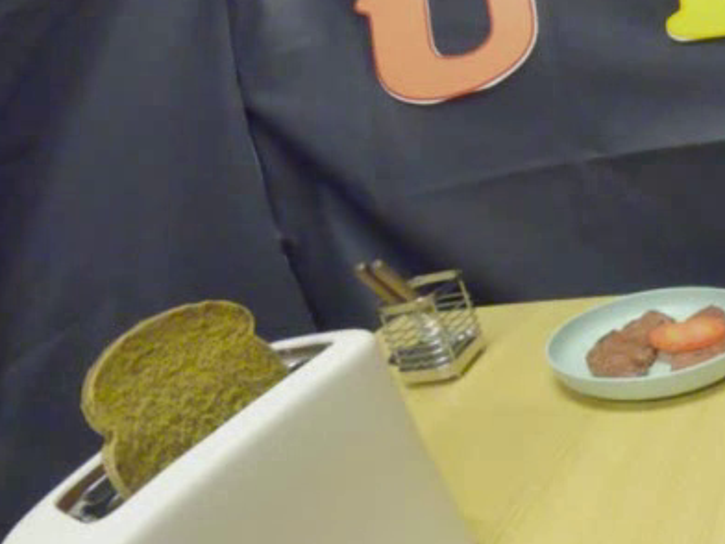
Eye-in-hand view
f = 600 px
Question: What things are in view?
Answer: A white toaster with a slice of bread, a wire basket holding utensils, a pale plate of food, a wooden table, and a dark cloth with colourful letters.

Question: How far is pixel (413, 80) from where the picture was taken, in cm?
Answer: Approximately 95.0 cm.

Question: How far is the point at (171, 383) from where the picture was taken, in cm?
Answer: Approximately 25.1 cm.

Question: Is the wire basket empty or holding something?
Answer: It is holding some utensils with their handles sticking out.

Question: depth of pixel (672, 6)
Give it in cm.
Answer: Approximately 67.7 cm.

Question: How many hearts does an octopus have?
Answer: Three hearts.

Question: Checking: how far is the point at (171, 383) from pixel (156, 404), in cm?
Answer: Approximately 1.2 cm.

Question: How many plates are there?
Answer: One plate.

